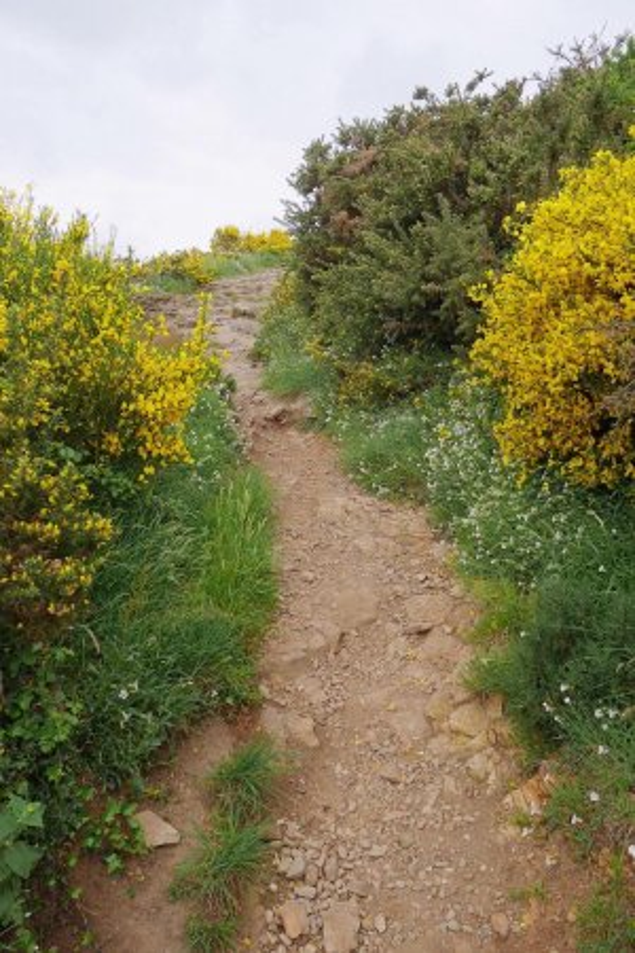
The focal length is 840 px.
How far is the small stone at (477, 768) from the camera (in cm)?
410.2
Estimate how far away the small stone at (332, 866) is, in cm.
382.4
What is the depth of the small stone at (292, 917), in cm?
360.9
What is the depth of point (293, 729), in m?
4.461
